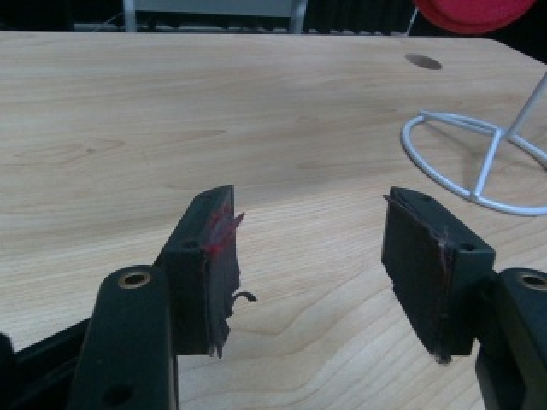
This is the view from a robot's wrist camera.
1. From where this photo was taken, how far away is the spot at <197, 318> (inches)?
Somewhere near 3.0 in.
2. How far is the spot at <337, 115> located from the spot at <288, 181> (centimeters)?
approx 11.4 cm
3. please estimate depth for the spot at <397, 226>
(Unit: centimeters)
9.4 cm from the camera.
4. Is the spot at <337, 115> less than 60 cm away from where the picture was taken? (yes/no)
Yes
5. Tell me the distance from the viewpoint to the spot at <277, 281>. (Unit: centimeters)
I'd estimate 18.6 cm.
